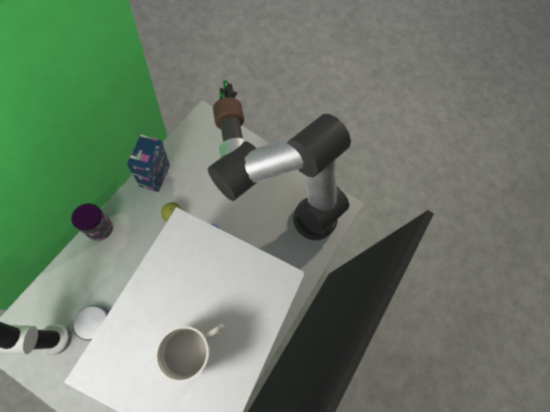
* **pixel (528,247) observed depth:** 2206 mm.
* **dist the box at (149,163) to the mug at (184,353):** 510 mm.
* **which farther the mug at (184,353) or the box at (149,163):** The box.
* **the can at (88,321) observed depth:** 913 mm.
* **d(pixel (538,234), pixel (140,178)):** 2362 mm.
* **greater camera distance (pixel (152,358), pixel (55,327)):** Pixel (55,327).
* **closer one (pixel (140,178), pixel (538,234)):** Pixel (140,178).
